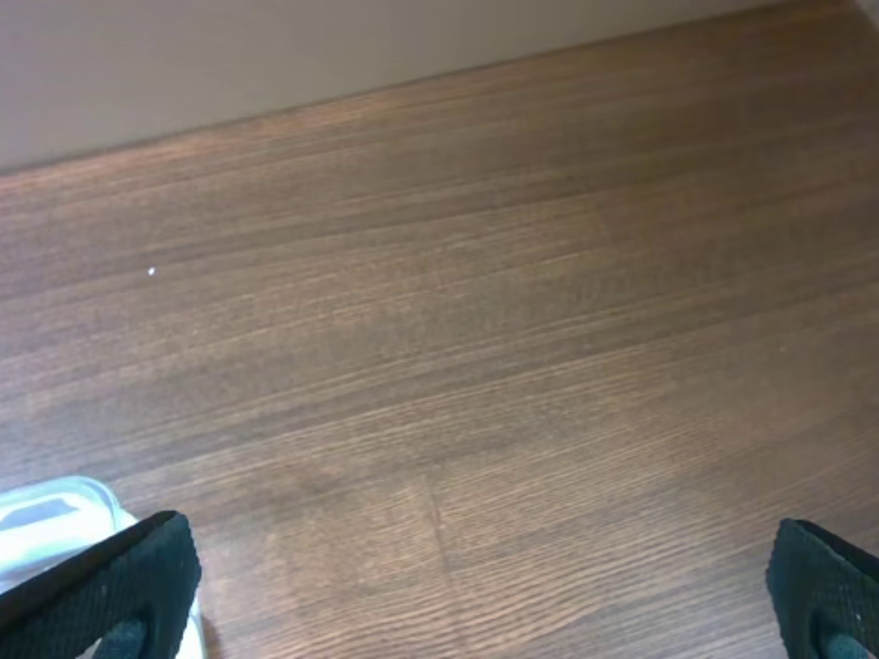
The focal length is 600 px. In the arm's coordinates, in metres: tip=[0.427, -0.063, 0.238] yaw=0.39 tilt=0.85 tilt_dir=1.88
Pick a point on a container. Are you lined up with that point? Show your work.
Container: pixel (11, 533)
Going straight down, the gripper lands at: (444, 575)
Offset right in the picture: about -0.186 m
Offset up in the picture: about 0.014 m
Picture right, in the arm's axes = (cos(yaw), sin(yaw)) = (cos(0.39), sin(0.39)) = (0.925, 0.380)
Picture up, in the arm's axes = (-sin(yaw), cos(yaw)) = (-0.380, 0.925)
Move = offset right * picture right + offset up * picture up = -0.186 * (0.925, 0.380) + 0.014 * (-0.380, 0.925) = (-0.177, -0.058) m
New position = tip + move = (0.427, -0.063) + (-0.177, -0.058) = (0.250, -0.121) m
Length of the move = sqrt((-0.177)^2 + (-0.058)^2) = 0.186 m
Lined up (within 0.02 m)? 0.186 >= 0.02, so no
